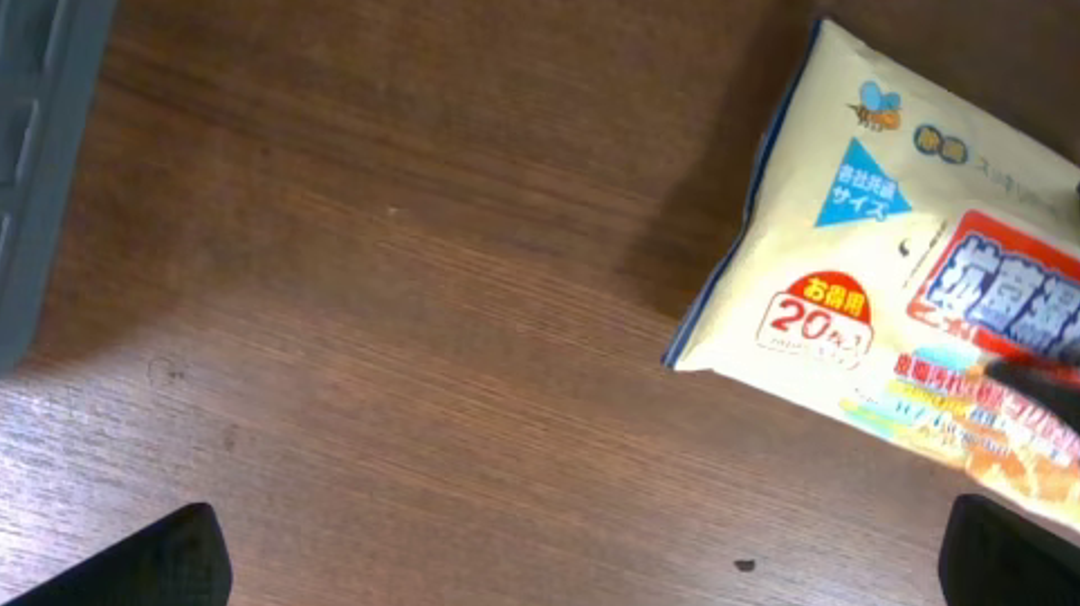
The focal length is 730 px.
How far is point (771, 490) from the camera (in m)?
0.291
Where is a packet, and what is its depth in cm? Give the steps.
Pixel: (919, 265)
Opposite edges: (883, 436), (1008, 128)
Span in the image = sqrt((1008 - 883)^2 + (436 - 128)^2) = 332 px
Actual span: about 11.9 cm
Depth = focal length * actual span / span in the image = 730 * 11.9 / 332 = 26.2 cm
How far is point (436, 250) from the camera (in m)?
0.278
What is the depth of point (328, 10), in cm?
26.8
